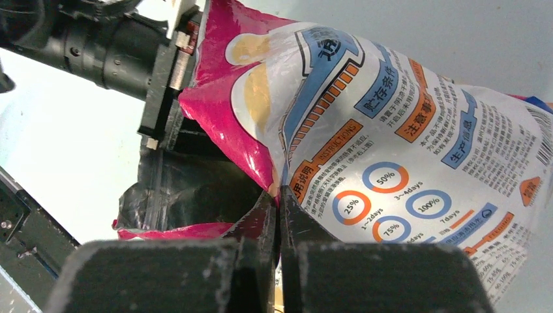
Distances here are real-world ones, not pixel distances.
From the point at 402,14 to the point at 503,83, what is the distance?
0.474ft

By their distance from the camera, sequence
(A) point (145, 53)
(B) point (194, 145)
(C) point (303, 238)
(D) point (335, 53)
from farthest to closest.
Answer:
(B) point (194, 145) → (A) point (145, 53) → (D) point (335, 53) → (C) point (303, 238)

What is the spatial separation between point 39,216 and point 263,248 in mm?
548

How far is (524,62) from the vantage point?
1.045ft

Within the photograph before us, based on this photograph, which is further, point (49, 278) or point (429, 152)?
point (49, 278)

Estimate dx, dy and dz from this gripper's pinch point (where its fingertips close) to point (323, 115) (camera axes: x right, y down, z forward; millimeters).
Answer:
(22, -38, -12)

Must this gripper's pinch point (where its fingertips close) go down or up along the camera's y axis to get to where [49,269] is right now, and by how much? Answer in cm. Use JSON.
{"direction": "down", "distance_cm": 16.2}

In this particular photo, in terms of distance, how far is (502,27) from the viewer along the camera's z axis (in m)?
0.324

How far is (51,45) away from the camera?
17.7cm

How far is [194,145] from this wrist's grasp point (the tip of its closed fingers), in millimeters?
100

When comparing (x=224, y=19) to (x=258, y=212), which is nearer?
(x=258, y=212)

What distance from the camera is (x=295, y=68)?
121 millimetres

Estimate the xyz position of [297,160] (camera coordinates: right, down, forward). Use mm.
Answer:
(9, 2, 145)

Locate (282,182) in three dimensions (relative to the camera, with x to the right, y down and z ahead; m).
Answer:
(0.002, 0.012, 0.131)

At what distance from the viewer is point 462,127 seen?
163 millimetres

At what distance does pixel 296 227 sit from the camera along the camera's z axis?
0.289 feet

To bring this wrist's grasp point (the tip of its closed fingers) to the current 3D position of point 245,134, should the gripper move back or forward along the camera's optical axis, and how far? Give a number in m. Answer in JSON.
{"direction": "back", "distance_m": 0.031}

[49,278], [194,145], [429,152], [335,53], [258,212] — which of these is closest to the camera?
[258,212]

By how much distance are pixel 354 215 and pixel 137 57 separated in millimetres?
172

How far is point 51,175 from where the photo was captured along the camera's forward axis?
450 mm

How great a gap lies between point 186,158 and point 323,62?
5.43 inches

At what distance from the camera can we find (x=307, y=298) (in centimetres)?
3.1

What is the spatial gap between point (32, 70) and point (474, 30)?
0.654 meters

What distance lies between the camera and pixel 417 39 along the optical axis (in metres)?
0.342

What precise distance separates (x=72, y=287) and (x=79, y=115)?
0.511m

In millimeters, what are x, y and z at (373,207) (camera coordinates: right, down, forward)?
(54, 29, 160)

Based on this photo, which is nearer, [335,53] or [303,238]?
[303,238]
